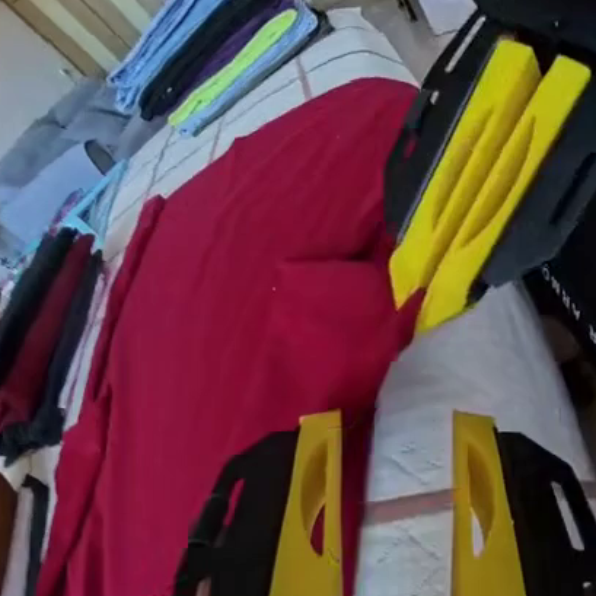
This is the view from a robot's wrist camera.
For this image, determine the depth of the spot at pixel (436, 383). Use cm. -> 24.7 cm
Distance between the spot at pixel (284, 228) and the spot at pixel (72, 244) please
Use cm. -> 47.1 cm
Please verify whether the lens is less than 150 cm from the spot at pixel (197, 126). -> yes
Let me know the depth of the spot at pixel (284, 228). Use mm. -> 442 mm
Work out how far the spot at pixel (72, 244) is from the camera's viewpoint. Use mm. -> 704 mm
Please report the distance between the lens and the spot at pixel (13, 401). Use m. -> 0.535 m
